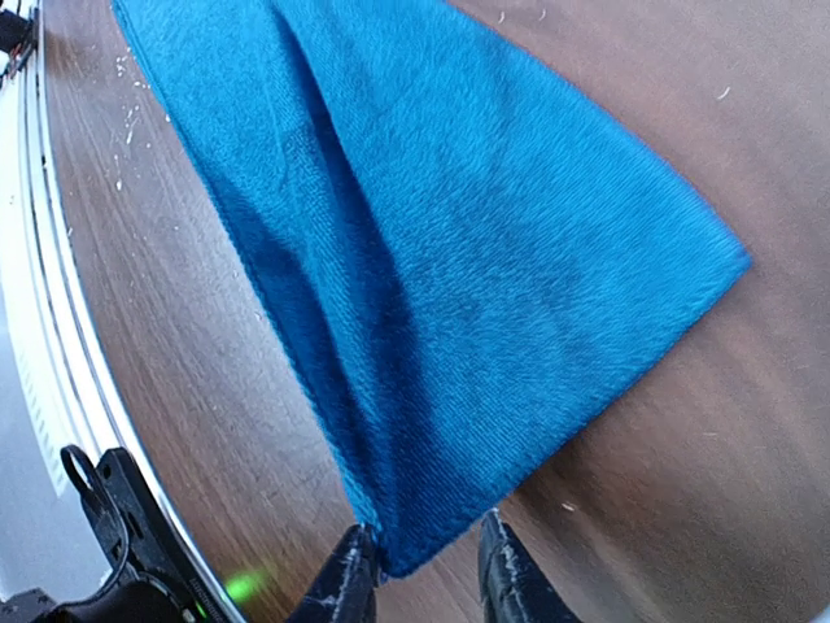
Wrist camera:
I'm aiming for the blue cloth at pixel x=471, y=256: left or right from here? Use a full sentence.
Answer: With respect to the fingers, the blue cloth at pixel x=471, y=256 is located on the right.
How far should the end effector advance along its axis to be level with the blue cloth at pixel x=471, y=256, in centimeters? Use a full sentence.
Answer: The along-axis distance from the fingertips to the blue cloth at pixel x=471, y=256 works out to 7.3 cm.
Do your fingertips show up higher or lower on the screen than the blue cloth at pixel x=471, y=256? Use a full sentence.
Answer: The fingertips are lower in the photo.
